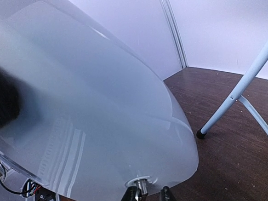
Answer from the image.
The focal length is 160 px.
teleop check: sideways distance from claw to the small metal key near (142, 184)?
0.3 centimetres left
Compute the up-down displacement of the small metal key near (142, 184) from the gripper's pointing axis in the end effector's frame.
1.0 centimetres up
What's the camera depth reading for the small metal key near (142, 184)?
about 8.8 centimetres
